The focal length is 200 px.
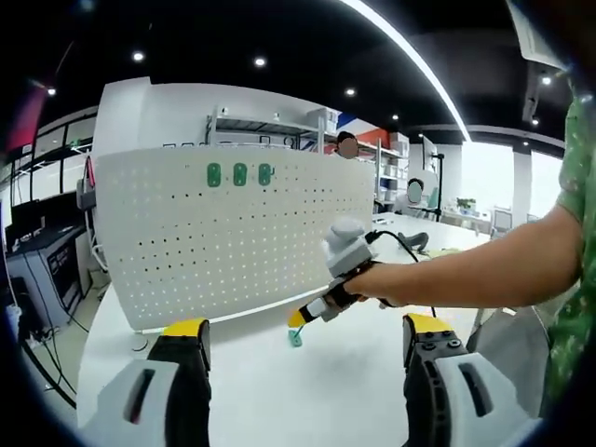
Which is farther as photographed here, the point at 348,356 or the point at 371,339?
the point at 371,339

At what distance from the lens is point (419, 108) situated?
10.271ft

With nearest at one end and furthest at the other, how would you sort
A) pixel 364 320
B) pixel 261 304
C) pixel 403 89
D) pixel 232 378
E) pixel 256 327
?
pixel 232 378 < pixel 256 327 < pixel 364 320 < pixel 261 304 < pixel 403 89

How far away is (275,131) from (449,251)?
2.690m

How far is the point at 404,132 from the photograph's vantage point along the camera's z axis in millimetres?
4615

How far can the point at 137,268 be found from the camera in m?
0.267

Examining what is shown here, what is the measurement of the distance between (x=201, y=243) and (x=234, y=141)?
261.6 centimetres

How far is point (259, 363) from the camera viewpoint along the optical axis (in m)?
0.284

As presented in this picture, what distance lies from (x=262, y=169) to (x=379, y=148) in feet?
11.964

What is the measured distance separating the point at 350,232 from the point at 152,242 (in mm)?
340

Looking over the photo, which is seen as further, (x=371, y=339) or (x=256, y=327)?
(x=256, y=327)

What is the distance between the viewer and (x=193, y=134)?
2126 mm

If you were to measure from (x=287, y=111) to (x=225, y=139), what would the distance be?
115.5cm

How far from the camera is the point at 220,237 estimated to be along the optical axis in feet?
1.175

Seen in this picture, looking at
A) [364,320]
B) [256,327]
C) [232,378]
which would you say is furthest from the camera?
[364,320]

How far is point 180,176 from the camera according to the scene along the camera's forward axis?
11.38 inches

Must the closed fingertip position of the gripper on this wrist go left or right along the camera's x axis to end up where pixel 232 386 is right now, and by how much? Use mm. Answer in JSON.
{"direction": "left", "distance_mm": 111}

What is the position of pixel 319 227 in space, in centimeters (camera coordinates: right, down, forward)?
(4.3, -0.1, 49.6)

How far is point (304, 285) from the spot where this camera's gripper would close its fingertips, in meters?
0.398

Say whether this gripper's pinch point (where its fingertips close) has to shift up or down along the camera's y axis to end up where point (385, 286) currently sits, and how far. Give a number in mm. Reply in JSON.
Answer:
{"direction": "down", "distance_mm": 23}

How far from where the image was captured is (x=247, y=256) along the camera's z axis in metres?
0.399

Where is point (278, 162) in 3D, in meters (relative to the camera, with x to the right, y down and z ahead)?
(-0.050, -0.136, 0.393)

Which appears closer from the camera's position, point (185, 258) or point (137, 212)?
point (137, 212)

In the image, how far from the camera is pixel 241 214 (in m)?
0.373

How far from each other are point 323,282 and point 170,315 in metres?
0.411

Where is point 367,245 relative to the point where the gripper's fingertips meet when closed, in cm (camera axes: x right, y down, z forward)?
(9.2, -2.6, 13.9)

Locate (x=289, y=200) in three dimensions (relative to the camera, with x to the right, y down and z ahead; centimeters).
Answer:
(-3.0, -6.0, 42.8)
